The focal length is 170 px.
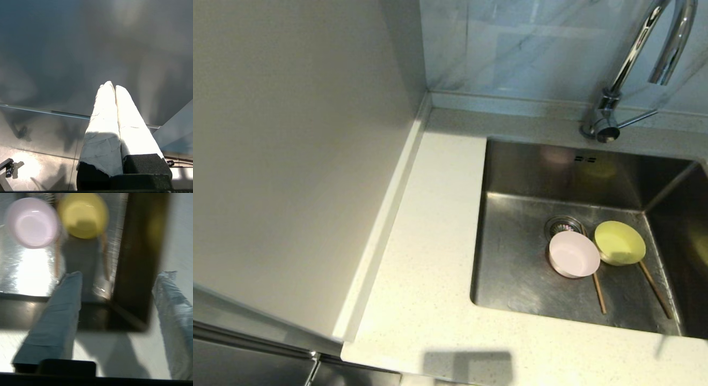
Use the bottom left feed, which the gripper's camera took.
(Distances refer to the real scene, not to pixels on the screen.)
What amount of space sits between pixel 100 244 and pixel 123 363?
330mm

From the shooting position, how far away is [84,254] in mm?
501

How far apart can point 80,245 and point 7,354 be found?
331mm

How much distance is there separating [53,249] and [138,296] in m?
0.265

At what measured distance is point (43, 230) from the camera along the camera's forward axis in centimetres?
46.3

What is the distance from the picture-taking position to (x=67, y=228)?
1.553 feet

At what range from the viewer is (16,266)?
0.464m

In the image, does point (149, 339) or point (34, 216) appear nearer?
point (149, 339)

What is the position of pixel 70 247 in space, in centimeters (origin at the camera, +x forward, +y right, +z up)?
(49.2, -7.4, 11.9)

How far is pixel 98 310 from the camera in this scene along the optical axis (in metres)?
0.463

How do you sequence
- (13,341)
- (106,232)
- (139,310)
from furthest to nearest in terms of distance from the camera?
1. (106,232)
2. (139,310)
3. (13,341)

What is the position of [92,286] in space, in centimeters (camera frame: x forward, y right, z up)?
(51.2, -1.1, 1.1)

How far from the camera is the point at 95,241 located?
50.5cm

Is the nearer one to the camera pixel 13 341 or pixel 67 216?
pixel 13 341

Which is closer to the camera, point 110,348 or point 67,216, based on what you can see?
point 110,348

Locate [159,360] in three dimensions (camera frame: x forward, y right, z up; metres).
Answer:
(0.349, 0.129, -0.147)

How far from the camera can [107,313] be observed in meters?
0.450

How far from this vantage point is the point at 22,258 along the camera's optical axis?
46.7 cm

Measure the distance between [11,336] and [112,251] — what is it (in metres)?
0.355

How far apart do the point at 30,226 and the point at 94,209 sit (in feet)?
0.579

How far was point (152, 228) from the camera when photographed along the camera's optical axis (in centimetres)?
36.5

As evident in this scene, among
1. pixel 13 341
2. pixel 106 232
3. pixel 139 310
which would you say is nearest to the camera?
pixel 13 341

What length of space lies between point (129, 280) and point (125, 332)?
0.156m
